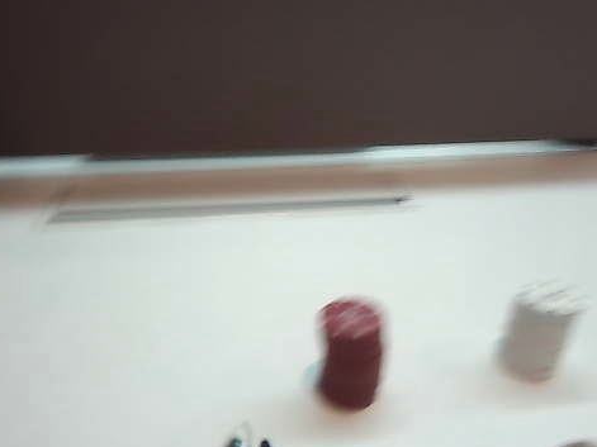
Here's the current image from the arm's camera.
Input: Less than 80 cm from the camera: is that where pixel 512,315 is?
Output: yes
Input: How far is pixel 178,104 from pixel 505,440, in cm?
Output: 50.6 cm
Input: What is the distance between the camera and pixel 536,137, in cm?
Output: 75.0 cm
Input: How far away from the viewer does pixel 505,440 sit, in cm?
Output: 32.2 cm
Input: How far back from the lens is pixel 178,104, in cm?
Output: 67.2 cm
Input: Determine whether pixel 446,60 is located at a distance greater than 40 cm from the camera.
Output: yes
